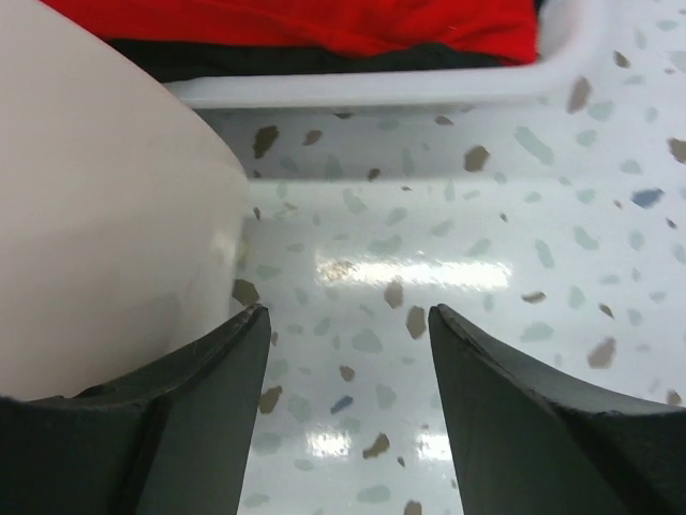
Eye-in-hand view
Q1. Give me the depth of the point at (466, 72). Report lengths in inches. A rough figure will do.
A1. The point at (466, 72) sits about 7 in away.

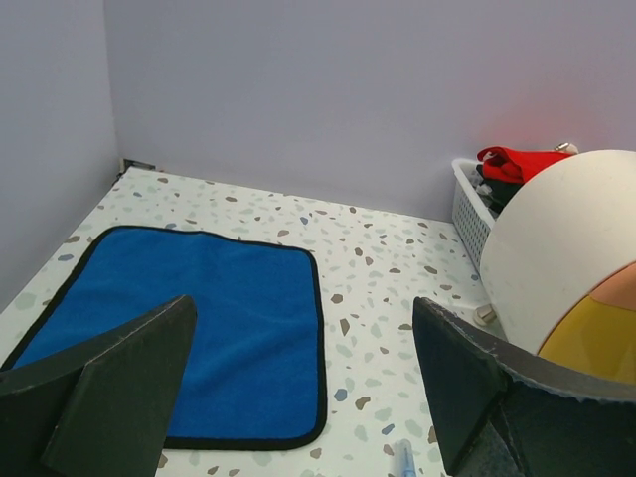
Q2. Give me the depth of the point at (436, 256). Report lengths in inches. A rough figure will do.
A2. The point at (436, 256) sits about 24 in away.

